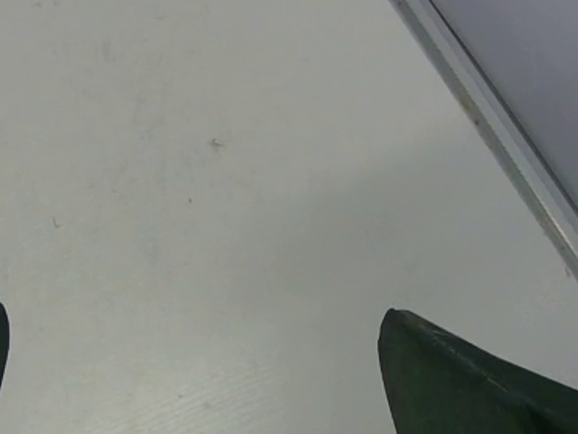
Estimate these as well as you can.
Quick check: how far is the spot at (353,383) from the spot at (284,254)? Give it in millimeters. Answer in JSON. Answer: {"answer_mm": 104}
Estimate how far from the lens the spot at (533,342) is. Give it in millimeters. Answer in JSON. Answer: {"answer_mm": 436}
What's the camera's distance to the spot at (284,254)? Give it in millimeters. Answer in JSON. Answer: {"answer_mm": 463}
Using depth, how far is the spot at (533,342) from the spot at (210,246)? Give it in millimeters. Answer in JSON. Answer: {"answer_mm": 234}
